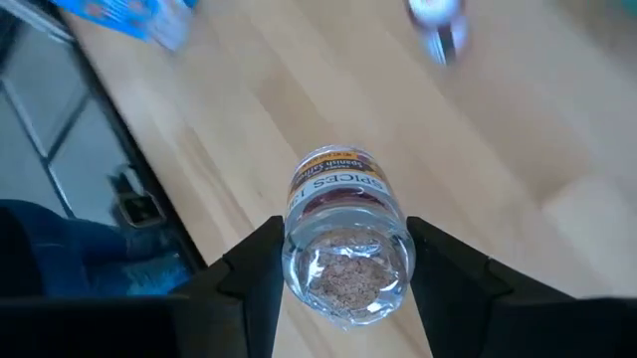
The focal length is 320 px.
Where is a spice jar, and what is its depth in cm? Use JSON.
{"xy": [348, 257], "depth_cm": 8.6}
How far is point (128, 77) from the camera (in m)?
0.438
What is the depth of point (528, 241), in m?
0.248
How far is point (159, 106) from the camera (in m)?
0.416
